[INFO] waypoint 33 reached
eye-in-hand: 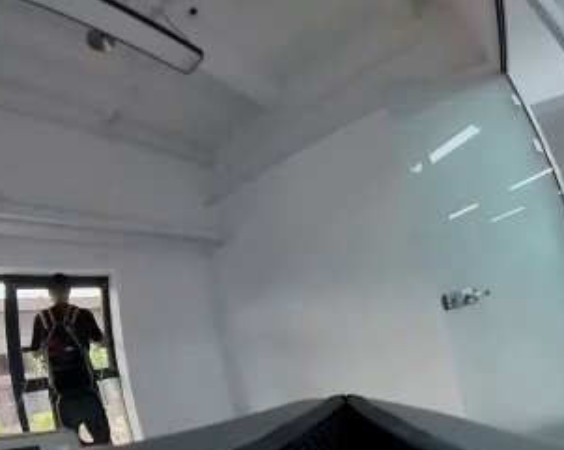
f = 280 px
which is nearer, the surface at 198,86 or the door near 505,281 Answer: Looks like the door near 505,281.
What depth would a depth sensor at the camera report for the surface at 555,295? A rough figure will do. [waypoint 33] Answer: 107 centimetres from the camera.
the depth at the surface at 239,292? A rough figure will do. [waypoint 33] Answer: Roughly 283 centimetres.
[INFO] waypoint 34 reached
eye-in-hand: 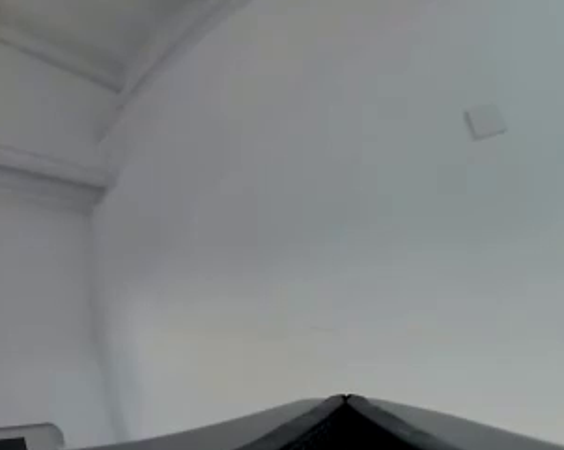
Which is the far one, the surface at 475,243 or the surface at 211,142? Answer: That would be the surface at 211,142.
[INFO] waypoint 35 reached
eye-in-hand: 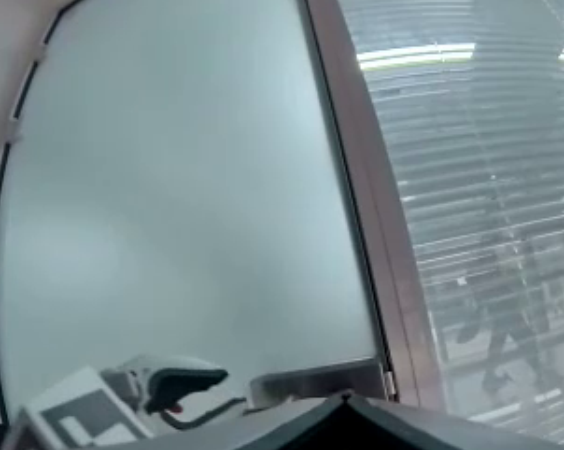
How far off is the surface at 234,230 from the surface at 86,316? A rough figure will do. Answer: approx 33 centimetres
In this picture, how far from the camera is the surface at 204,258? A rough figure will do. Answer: 43 centimetres, roughly.
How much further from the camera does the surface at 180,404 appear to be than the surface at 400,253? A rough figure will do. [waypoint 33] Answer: 60 centimetres, approximately.
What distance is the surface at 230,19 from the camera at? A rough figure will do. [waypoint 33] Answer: The depth is 216 centimetres.
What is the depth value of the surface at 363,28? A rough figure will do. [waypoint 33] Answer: Somewhere near 237 centimetres.
